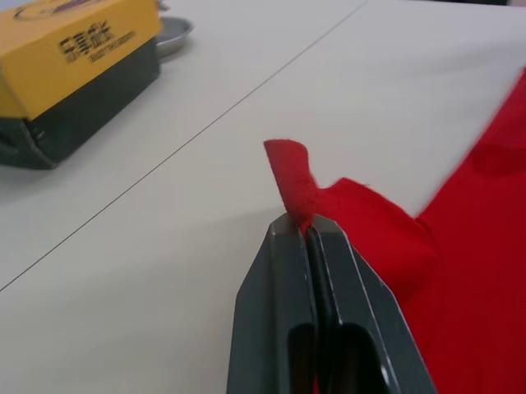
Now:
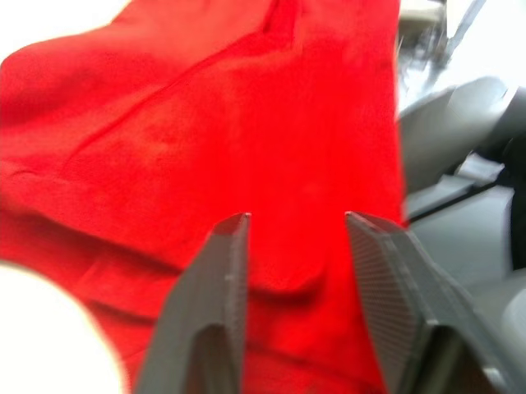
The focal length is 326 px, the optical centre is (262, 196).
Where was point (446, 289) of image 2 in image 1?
on the gripper
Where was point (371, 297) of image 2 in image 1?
on the gripper
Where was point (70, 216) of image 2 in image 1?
out of view
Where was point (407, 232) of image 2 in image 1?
on the gripper
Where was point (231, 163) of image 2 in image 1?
out of view
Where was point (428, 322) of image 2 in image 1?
on the gripper
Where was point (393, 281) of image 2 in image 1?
on the gripper
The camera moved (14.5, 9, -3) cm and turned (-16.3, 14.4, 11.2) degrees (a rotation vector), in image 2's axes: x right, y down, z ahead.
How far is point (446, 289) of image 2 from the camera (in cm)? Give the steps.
Match in image 1: it moves with the camera, so can't triangulate
Depth ≈ 6.2 cm
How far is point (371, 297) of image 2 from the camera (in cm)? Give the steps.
Match in image 1: it moves with the camera, so can't triangulate
Depth ≈ 7.9 cm
